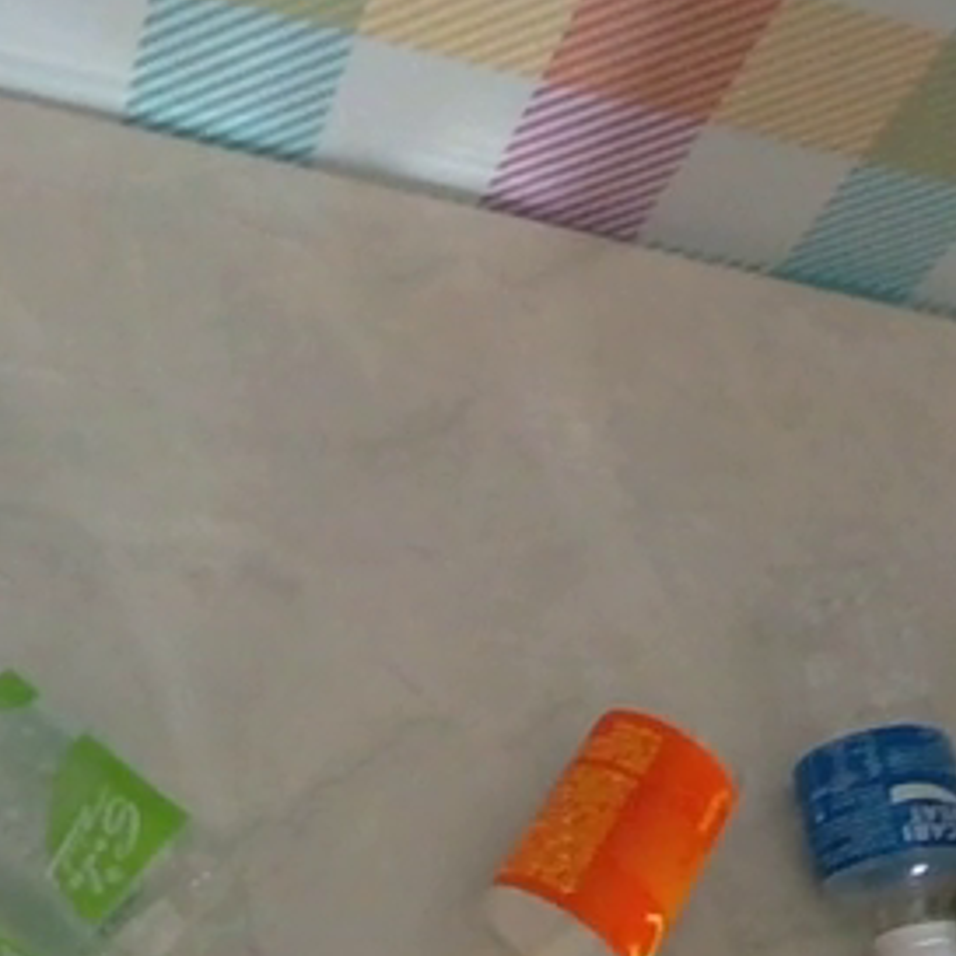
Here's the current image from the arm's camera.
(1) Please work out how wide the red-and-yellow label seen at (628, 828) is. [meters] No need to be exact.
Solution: 0.06 m
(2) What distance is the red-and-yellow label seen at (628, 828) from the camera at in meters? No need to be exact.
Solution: 0.46 m
